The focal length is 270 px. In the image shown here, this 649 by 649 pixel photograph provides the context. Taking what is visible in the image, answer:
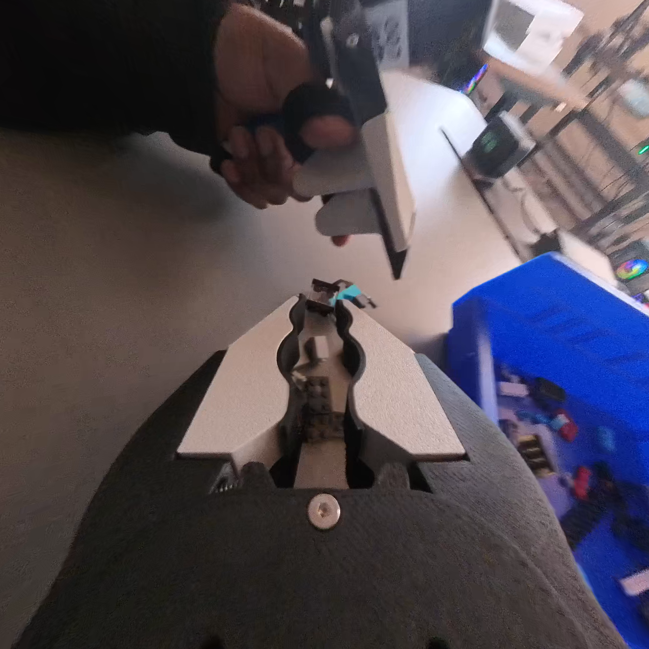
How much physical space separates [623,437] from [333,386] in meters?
0.34

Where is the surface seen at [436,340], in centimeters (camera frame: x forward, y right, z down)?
(25.7, 10.6, 1.5)

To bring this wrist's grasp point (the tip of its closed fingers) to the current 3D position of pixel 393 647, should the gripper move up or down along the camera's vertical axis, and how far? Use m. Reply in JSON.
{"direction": "down", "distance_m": 0.059}

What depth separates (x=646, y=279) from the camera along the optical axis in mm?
1924

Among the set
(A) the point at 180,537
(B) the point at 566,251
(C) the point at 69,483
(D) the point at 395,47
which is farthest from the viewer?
(B) the point at 566,251

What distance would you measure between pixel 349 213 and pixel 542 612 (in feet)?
0.64

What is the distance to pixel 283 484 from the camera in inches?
6.28

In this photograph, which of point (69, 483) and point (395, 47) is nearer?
point (69, 483)

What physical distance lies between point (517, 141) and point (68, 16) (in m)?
0.53

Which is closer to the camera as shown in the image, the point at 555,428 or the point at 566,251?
the point at 555,428

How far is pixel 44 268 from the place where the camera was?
163 mm

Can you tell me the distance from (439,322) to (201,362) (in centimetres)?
21.6

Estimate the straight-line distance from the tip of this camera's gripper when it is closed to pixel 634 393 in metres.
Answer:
0.34

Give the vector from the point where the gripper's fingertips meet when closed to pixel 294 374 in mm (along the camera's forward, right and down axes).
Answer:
(31, -19, 48)

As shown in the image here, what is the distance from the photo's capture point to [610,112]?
2224 millimetres

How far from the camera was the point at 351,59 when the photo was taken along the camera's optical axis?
0.434 feet

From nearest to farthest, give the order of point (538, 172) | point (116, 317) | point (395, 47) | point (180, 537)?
1. point (180, 537)
2. point (116, 317)
3. point (395, 47)
4. point (538, 172)

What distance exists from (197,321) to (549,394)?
328 millimetres

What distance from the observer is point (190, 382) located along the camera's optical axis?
8.2cm

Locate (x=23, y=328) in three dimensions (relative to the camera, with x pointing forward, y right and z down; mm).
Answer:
(146, -162, 2)

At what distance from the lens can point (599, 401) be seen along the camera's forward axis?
28.9cm

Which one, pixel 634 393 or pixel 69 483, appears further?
pixel 634 393

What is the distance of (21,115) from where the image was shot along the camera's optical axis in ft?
0.62

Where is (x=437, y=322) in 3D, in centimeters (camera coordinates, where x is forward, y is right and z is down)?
(26.8, 11.1, -0.2)

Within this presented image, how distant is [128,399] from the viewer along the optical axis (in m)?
0.15

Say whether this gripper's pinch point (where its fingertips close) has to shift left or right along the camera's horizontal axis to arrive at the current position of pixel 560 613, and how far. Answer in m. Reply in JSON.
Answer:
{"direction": "right", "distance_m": 0.036}

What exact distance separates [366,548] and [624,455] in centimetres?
39.7
